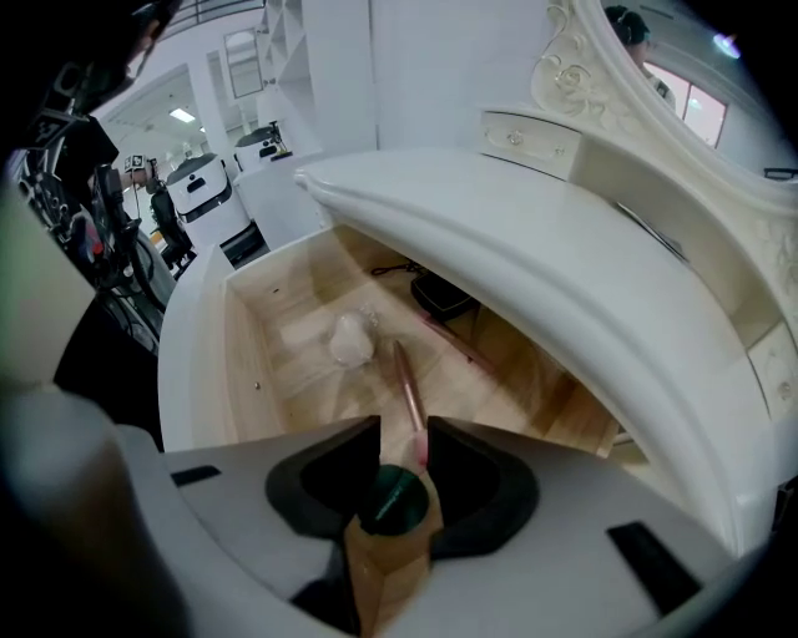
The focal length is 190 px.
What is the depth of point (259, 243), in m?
1.63
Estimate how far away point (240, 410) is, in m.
0.10
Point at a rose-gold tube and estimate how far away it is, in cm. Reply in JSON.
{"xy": [408, 389], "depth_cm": 16.8}
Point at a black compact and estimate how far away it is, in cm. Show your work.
Position in the image: (440, 295)
Edges: (412, 280), (463, 314)
Size in pixels = √((463 - 412)² + (314 - 280)²) = 61 px
Physical size ≈ 7.4 cm
Depth = focal length × physical size / size in pixels = 190 × 7.4 / 61 = 23.0 cm
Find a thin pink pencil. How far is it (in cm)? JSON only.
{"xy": [460, 347], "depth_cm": 19.6}
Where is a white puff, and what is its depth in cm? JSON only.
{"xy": [349, 335], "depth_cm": 18.3}
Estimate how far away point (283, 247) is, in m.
0.18
